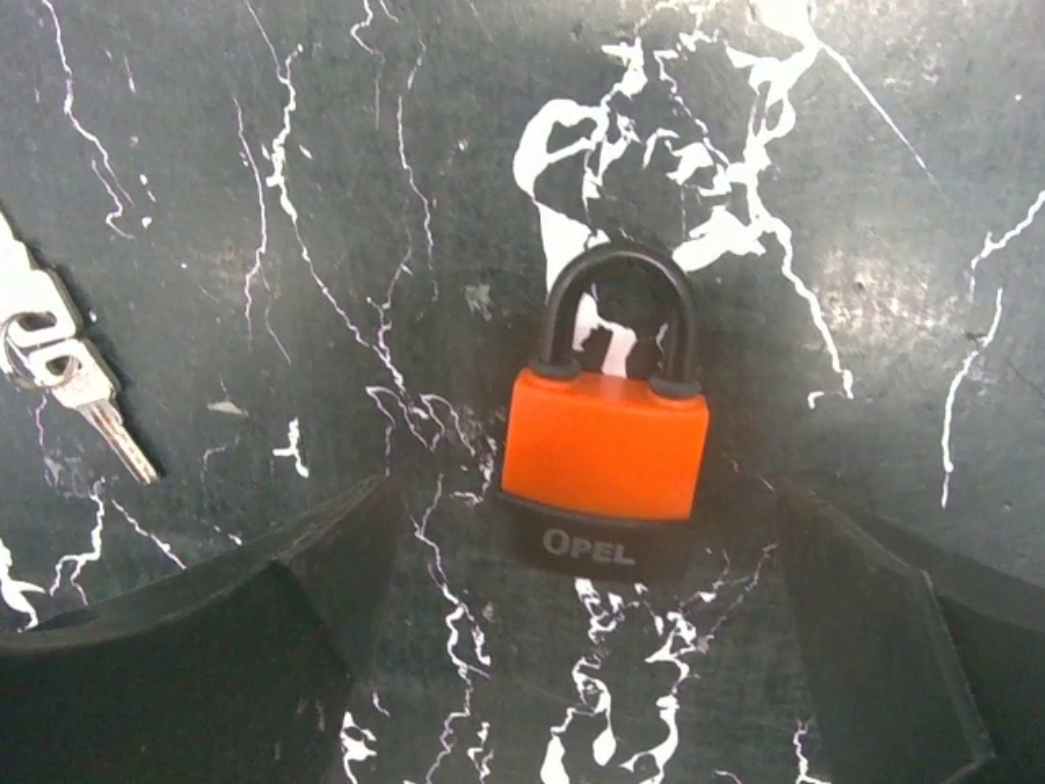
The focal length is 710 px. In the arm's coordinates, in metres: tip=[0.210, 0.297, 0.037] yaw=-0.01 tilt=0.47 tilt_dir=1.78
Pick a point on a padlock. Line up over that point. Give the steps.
Padlock: pixel (608, 433)
Spot straight below the gripper: (588, 488)
Error right in the image ~ 0.004 m
Error up in the image ~ 0.012 m
Image right, in the arm's axes = (cos(yaw), sin(yaw)) = (cos(-0.01), sin(-0.01)) = (1.000, -0.010)
Image up, in the arm's axes = (-sin(yaw), cos(yaw)) = (0.010, 1.000)
Move = error right * image right + error up * image up = 0.004 * (1.000, -0.010) + 0.012 * (0.010, 1.000) = (0.004, 0.012) m
Target = tip + move = (0.210, 0.297) + (0.004, 0.012) = (0.214, 0.309) m
Length of the move = sqrt(0.004**2 + 0.012**2) = 0.013 m
Already lined up (within 0.02 m)? 0.013 < 0.02, so yes
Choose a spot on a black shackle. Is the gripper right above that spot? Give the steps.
Black shackle: pixel (554, 366)
Spot straight below the gripper: (588, 488)
Error right in the image ~ -0.008 m
Error up in the image ~ 0.023 m
Image right, in the arm's axes = (cos(yaw), sin(yaw)) = (cos(-0.01), sin(-0.01)) = (1.000, -0.010)
Image up, in the arm's axes = (-sin(yaw), cos(yaw)) = (0.010, 1.000)
Move = error right * image right + error up * image up = -0.008 * (1.000, -0.010) + 0.023 * (0.010, 1.000) = (-0.008, 0.023) m
Target = tip + move = (0.210, 0.297) + (-0.008, 0.023) = (0.202, 0.320) m
Length of the move = sqrt((-0.008)**2 + 0.023**2) = 0.024 m
Lined up (within 0.02 m)? 0.024 >= 0.02, so no
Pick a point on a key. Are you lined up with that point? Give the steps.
Key: pixel (26, 293)
Spot straight below the gripper: (588, 488)
Error right in the image ~ -0.130 m
Error up in the image ~ 0.035 m
Image right, in the arm's axes = (cos(yaw), sin(yaw)) = (cos(-0.01), sin(-0.01)) = (1.000, -0.010)
Image up, in the arm's axes = (-sin(yaw), cos(yaw)) = (0.010, 1.000)
Move = error right * image right + error up * image up = -0.130 * (1.000, -0.010) + 0.035 * (0.010, 1.000) = (-0.130, 0.036) m
Target = tip + move = (0.210, 0.297) + (-0.130, 0.036) = (0.080, 0.333) m
Length of the move = sqrt((-0.130)**2 + 0.036**2) = 0.135 m
Lined up (within 0.02 m)? 0.135 >= 0.02, so no
